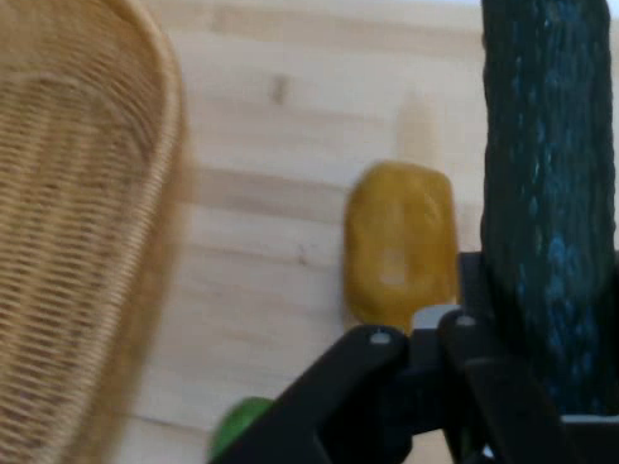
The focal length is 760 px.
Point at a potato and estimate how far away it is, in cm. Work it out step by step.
Pixel: (401, 243)
Opposite edges: (344, 246), (457, 246)
Size in pixels = 457 - 344 = 113 px
True size ~ 5.6 cm
Depth = focal length * true size / size in pixels = 760 * 5.6 / 113 = 37.7 cm
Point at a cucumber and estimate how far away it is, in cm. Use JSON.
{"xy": [546, 125], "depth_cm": 15.4}
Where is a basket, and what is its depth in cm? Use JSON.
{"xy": [76, 189], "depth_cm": 44.5}
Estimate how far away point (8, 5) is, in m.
0.471
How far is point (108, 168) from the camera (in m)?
0.450
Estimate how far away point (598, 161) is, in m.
0.155
